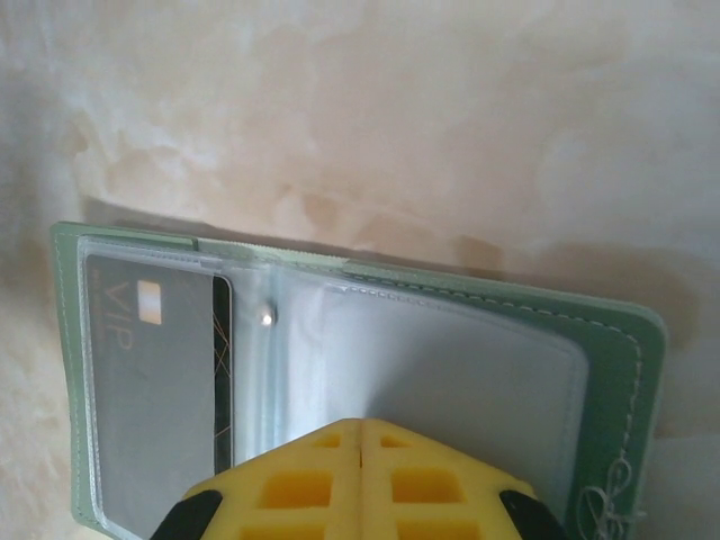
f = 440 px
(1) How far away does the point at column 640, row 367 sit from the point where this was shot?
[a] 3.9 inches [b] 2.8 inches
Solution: [b] 2.8 inches
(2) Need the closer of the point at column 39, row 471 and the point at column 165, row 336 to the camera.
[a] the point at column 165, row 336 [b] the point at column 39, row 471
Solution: [a] the point at column 165, row 336
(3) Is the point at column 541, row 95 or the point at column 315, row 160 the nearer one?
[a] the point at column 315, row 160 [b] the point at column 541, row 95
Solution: [b] the point at column 541, row 95
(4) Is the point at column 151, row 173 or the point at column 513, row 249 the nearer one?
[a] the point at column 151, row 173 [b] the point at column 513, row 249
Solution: [b] the point at column 513, row 249
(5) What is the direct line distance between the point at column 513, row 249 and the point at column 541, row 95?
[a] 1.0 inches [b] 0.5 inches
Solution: [a] 1.0 inches
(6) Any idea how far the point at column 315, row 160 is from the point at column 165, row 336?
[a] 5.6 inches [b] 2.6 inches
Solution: [b] 2.6 inches
